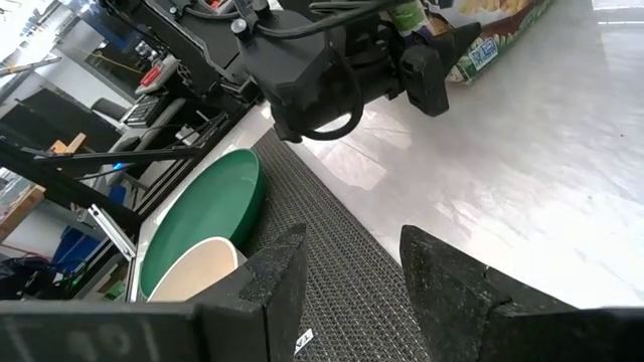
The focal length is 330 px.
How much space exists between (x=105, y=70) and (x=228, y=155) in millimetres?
4547

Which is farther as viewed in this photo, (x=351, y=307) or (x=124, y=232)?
(x=124, y=232)

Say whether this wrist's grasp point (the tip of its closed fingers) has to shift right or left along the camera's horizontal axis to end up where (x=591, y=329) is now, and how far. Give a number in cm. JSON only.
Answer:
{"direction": "right", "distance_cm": 2.0}

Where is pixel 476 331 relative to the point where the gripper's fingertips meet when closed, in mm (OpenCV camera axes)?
(18, 9, -48)

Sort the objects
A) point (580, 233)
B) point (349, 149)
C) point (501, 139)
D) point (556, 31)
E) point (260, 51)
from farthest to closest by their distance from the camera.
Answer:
1. point (349, 149)
2. point (556, 31)
3. point (501, 139)
4. point (260, 51)
5. point (580, 233)

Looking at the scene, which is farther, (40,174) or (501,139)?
(40,174)

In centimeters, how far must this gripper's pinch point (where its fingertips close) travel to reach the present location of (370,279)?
18.4

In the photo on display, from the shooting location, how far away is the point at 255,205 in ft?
1.400

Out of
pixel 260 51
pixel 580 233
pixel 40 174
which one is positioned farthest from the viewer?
pixel 40 174

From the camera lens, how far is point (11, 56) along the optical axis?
12.022 feet

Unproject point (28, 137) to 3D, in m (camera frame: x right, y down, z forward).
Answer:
(-3.029, -0.478, 3.280)

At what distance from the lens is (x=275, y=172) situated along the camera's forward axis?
500 millimetres

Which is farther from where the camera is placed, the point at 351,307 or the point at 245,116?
the point at 245,116

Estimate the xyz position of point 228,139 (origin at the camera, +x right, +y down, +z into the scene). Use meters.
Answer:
(-0.222, -0.102, 0.742)

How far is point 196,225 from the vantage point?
54.3cm

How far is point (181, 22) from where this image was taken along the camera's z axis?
345 millimetres

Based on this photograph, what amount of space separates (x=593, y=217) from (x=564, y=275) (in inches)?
1.67

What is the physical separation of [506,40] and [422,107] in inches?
5.07

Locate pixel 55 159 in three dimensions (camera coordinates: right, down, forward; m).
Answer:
(-0.557, -0.051, 0.664)

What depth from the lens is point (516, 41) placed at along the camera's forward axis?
0.336 metres

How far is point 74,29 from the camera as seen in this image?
3832 mm

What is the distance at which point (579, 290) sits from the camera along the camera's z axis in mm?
187

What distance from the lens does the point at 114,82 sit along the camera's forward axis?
4.076 meters

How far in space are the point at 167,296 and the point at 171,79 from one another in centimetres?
90.4

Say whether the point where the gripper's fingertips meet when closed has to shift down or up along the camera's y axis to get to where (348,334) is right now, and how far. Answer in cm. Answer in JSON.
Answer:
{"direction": "down", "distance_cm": 10.2}

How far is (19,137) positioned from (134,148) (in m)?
3.276

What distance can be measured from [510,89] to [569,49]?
0.185 feet
